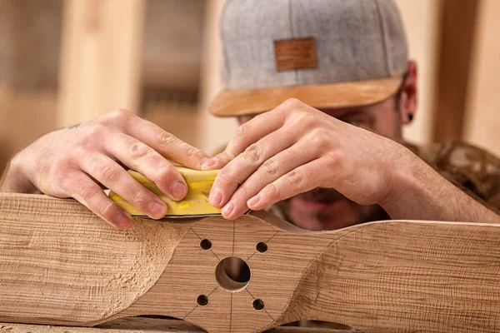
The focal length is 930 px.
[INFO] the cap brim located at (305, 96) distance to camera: 84.4 cm
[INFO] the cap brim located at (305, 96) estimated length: 17.5 cm
